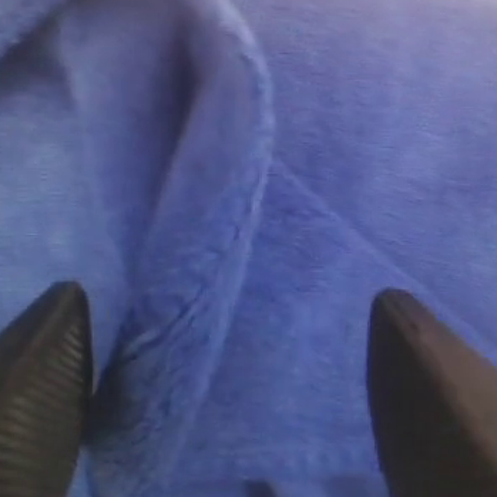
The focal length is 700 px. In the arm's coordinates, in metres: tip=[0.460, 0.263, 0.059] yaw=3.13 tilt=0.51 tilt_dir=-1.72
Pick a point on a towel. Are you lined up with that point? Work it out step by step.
Towel: pixel (27, 69)
Spot straight below the gripper: (209, 318)
Offset right in the picture ≈ -0.046 m
Offset up in the picture ≈ 0.059 m
Picture right, in the arm's axes = (cos(yaw), sin(yaw)) = (cos(3.13), sin(3.13)) = (-1.000, 0.012)
Picture up, in the arm's axes = (-sin(yaw), cos(yaw)) = (-0.012, -1.000)
Move = offset right · picture right + offset up · picture up = -0.046 · (-1.000, 0.012) + 0.059 · (-0.012, -1.000) = (0.045, -0.060) m
Goal = tip + move = (0.460, 0.263) + (0.045, -0.060) = (0.505, 0.203) m
Length of the move = √(0.045² + (-0.060)²) = 0.075 m
Lined up (within 0.02 m)? 0.075 ≥ 0.02, so no
